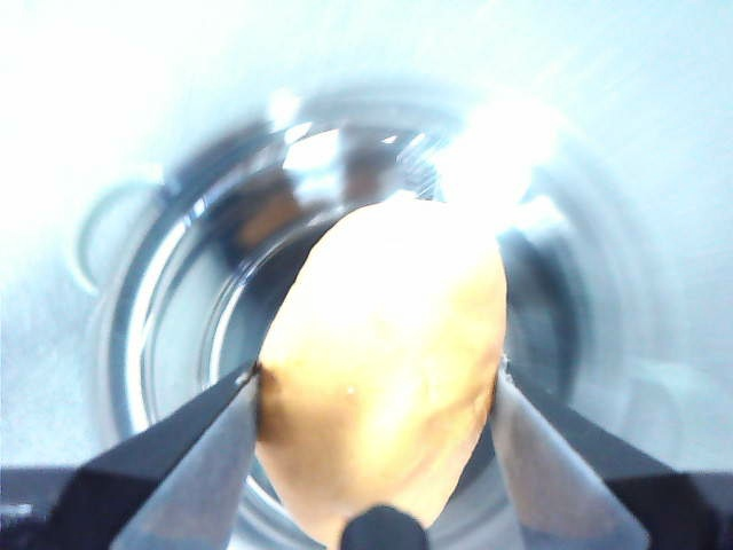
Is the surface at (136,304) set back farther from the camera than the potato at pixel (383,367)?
Yes

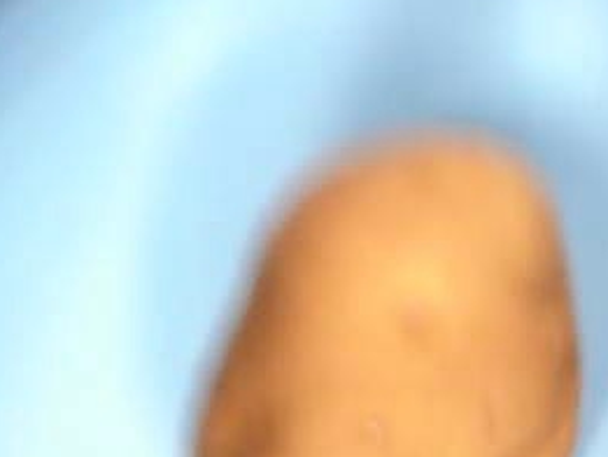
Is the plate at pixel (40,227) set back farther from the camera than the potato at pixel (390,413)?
Yes

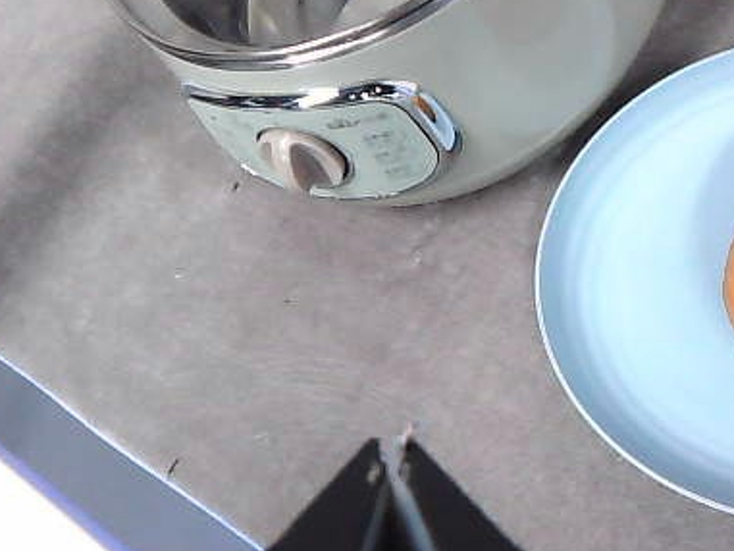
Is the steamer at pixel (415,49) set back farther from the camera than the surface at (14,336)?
No

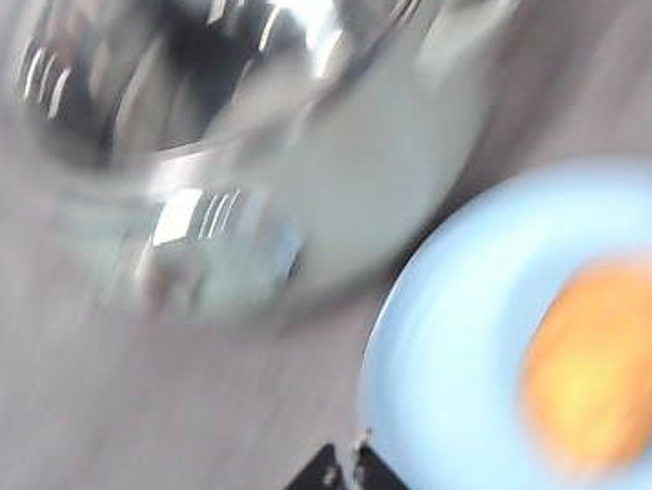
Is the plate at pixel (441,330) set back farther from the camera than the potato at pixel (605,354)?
Yes

